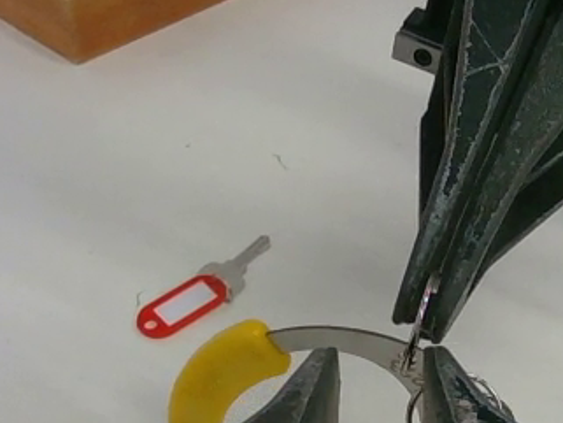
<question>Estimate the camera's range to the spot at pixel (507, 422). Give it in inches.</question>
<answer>3.7 in.</answer>
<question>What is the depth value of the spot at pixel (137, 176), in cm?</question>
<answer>42.5 cm.</answer>
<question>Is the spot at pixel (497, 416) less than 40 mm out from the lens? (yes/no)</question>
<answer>No.</answer>
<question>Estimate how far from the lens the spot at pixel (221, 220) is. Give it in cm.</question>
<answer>Around 40.3 cm.</answer>
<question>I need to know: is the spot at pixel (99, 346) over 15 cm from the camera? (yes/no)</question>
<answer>Yes.</answer>
